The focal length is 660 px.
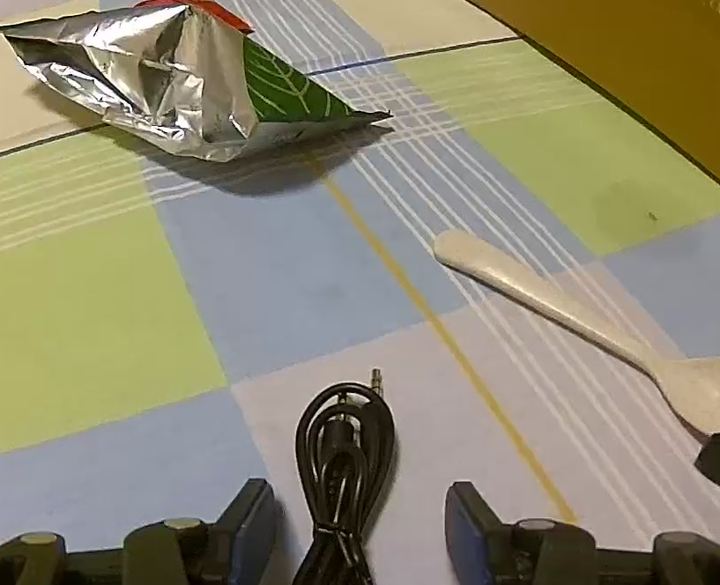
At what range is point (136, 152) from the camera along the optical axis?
27.9 centimetres

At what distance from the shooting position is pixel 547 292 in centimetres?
22.6

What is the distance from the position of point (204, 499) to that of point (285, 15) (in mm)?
307

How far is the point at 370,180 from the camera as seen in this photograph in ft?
0.89

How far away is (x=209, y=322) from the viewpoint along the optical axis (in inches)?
8.42

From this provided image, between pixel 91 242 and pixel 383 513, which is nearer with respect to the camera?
pixel 383 513

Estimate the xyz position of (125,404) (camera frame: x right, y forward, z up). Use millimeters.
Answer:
(-72, 190, -33)

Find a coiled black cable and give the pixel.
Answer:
(343,532)

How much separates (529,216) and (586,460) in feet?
0.36

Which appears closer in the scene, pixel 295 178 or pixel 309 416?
pixel 309 416

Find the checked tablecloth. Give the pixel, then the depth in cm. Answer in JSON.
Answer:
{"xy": [17, 321], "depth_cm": 21.0}

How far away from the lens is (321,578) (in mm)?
147

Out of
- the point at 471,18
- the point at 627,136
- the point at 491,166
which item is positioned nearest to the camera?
the point at 491,166

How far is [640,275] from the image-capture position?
0.24 m

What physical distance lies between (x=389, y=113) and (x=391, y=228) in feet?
0.22

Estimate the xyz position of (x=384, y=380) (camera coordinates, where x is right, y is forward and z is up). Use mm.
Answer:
(8, 201, -27)

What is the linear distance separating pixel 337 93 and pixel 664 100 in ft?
0.54

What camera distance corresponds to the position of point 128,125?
0.27 m

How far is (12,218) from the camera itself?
0.25 metres
